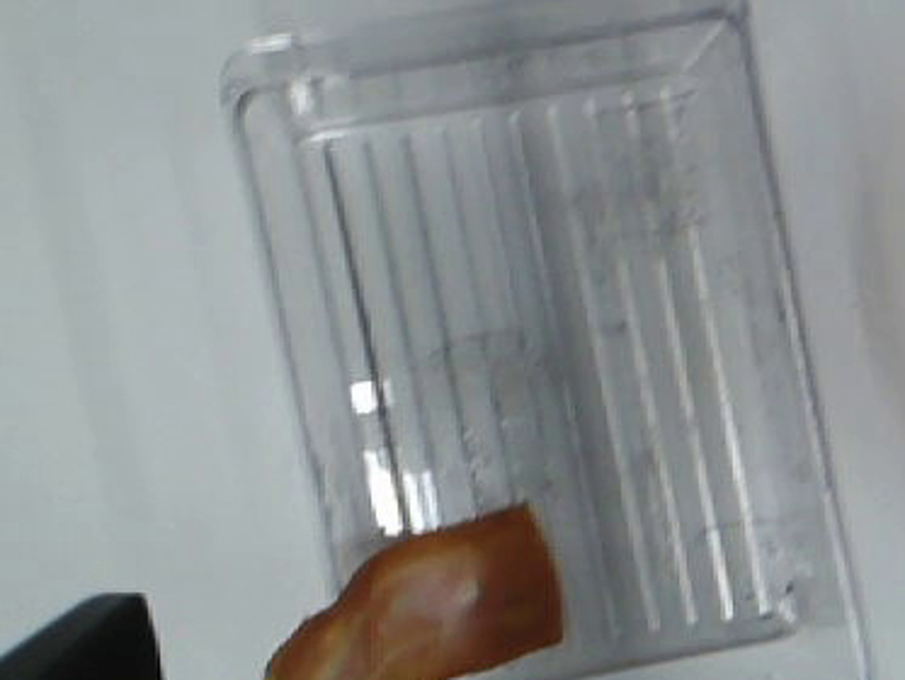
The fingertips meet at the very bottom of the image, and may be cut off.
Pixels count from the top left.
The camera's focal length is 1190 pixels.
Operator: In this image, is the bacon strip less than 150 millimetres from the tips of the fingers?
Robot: No.
